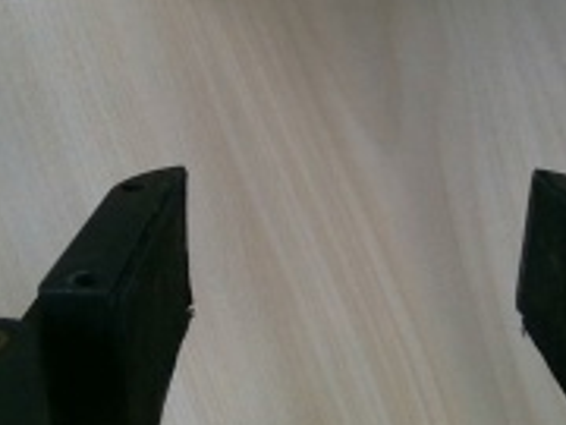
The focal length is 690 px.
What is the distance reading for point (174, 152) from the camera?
0.228m

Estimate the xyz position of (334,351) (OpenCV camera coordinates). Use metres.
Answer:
(0.018, 0.048, 0.243)

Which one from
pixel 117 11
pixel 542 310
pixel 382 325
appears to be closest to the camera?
pixel 542 310

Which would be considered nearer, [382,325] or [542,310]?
[542,310]

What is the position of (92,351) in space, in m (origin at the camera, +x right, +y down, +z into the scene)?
(-0.020, 0.014, 0.072)

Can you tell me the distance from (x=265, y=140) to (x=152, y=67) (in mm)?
44

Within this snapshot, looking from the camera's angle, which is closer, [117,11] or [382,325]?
[117,11]

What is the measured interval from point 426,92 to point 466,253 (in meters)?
0.057

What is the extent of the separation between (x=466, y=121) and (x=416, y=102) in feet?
0.060

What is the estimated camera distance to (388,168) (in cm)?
23.1

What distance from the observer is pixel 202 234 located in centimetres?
23.4

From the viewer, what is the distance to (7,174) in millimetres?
229

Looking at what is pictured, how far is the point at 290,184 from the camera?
0.231m

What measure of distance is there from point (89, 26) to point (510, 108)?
0.142 metres

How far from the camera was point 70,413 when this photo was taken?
0.243ft

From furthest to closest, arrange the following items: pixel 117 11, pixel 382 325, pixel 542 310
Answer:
pixel 382 325, pixel 117 11, pixel 542 310

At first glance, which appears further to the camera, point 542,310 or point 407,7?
point 407,7

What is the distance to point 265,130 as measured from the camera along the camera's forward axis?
22.8 centimetres

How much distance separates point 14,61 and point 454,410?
19.3 cm

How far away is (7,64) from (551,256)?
7.40 inches

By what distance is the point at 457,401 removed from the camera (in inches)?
9.73

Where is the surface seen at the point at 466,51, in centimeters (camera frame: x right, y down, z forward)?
(6.1, -5.4, 22.4)

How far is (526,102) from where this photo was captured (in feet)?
0.747
